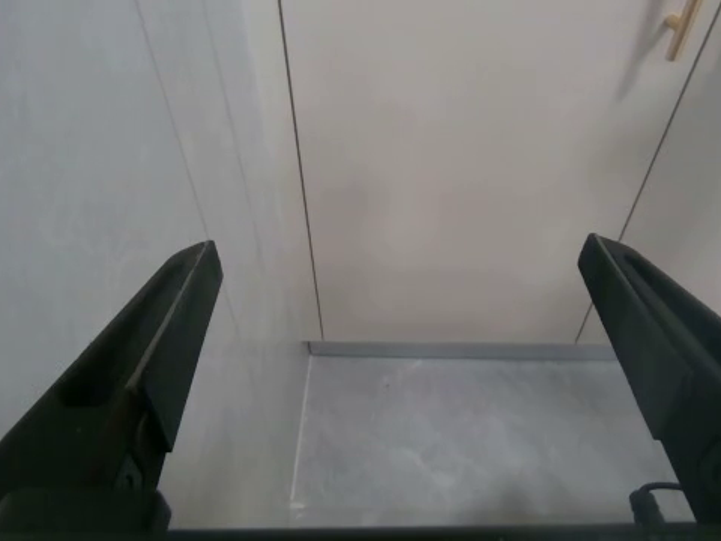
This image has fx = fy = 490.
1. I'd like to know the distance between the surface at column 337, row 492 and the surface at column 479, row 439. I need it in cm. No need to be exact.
Roughly 23 cm.
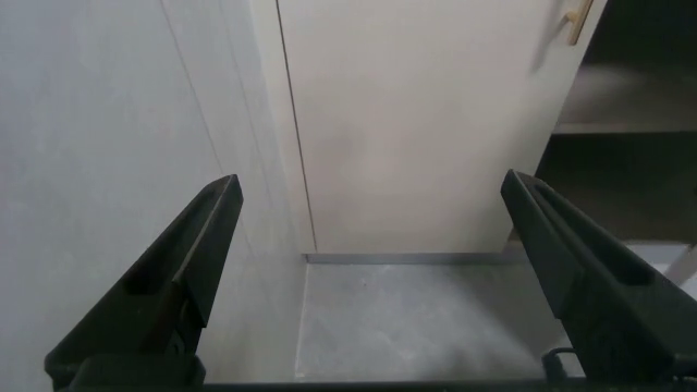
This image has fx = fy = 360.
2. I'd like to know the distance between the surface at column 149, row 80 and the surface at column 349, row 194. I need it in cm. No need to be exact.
Roughly 46 cm.
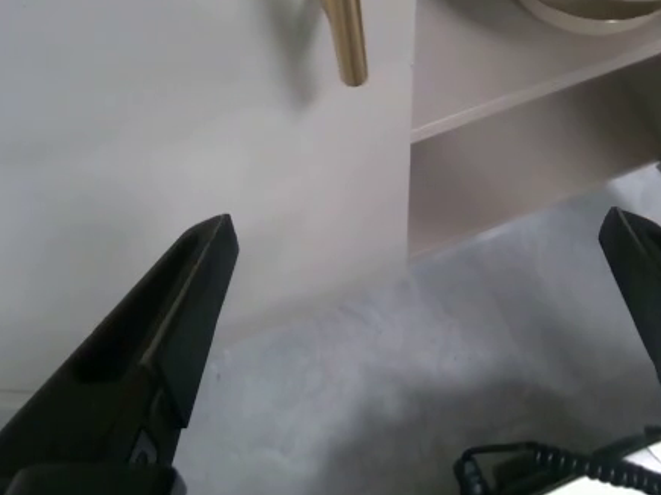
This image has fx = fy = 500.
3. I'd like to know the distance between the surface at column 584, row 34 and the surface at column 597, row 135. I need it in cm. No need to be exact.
Roughly 30 cm.
